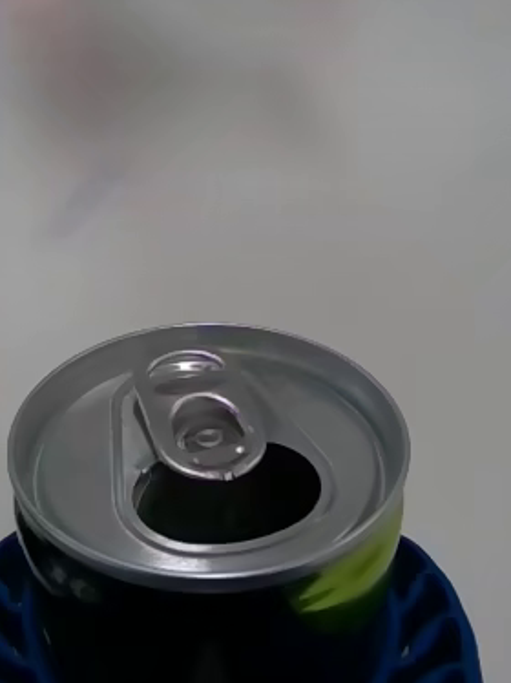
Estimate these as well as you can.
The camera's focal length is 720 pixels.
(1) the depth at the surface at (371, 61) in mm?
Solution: 493 millimeters
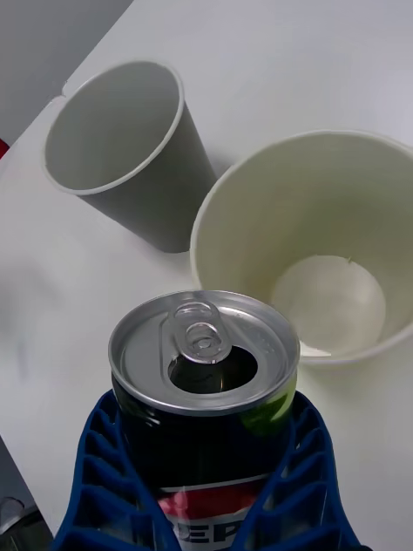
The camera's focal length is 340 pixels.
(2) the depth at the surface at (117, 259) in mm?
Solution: 629 millimeters
